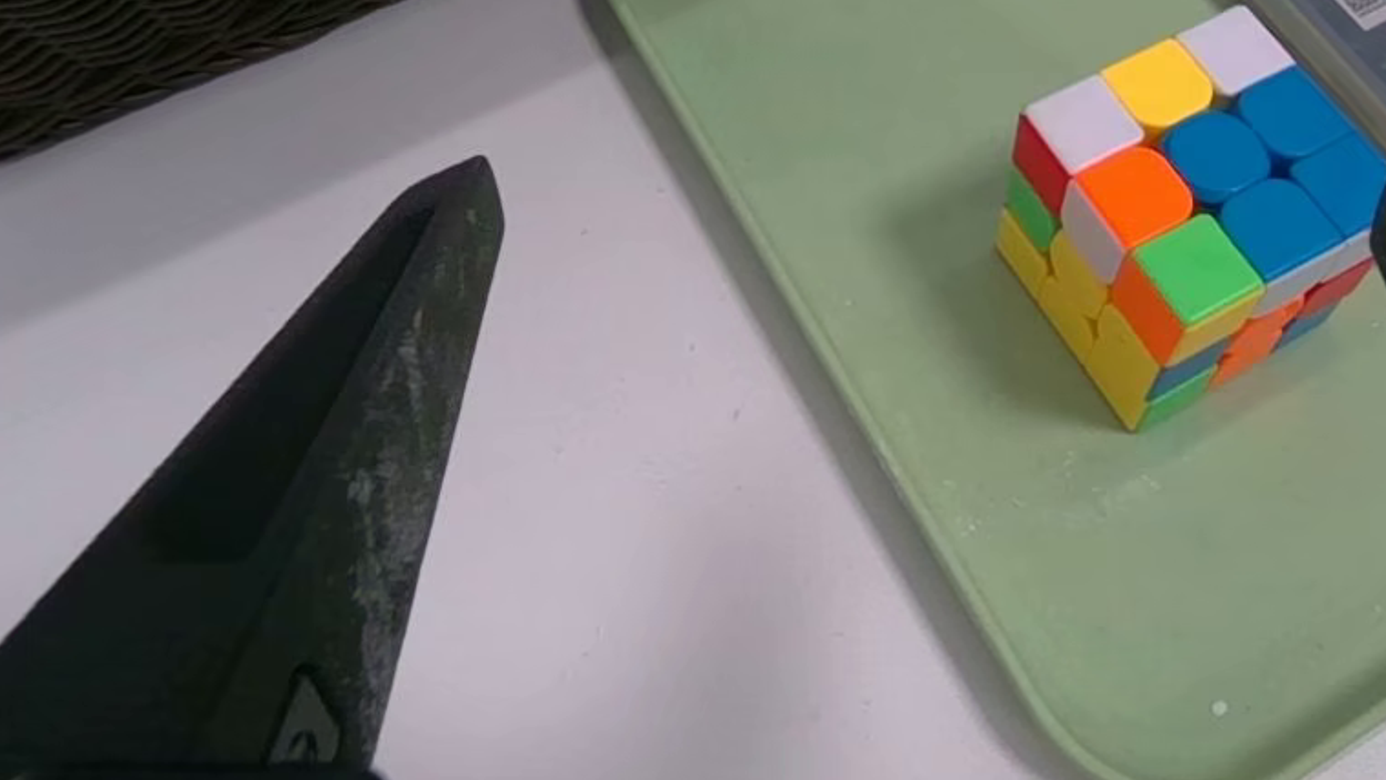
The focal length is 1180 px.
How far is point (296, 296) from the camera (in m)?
0.28
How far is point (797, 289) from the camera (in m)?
0.28
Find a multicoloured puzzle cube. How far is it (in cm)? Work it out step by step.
Position in the image: (1197, 179)
Edges: (1043, 310), (1332, 103)
Size in pixels = sqrt((1332 - 1043)^2 + (310 - 103)^2) = 355 px
Real size ≈ 7.3 cm
Depth = focal length * real size / size in pixels = 1180 * 7.3 / 355 = 24.3 cm
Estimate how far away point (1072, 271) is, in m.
0.24
